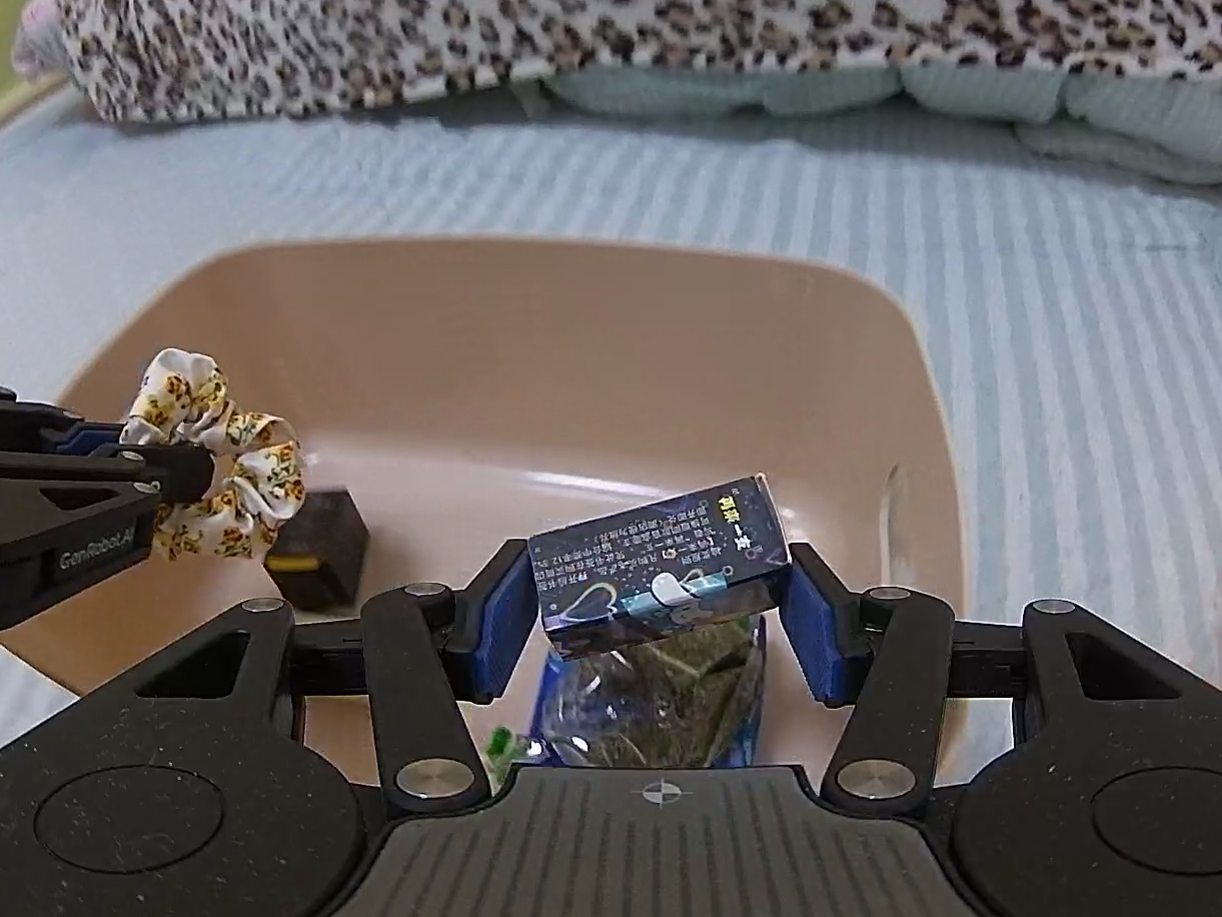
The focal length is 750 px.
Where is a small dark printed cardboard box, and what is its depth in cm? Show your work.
Location: (661, 563)
Opposite edges: (539, 604), (785, 536)
Size in the image = √((785 − 539)² + (604 − 536)²) = 255 px
True size ≈ 4.5 cm
Distance = focal length × true size / size in the image = 750 × 4.5 / 255 = 13.2 cm
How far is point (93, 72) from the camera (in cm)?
61.8
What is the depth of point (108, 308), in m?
0.430
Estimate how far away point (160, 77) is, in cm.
62.4
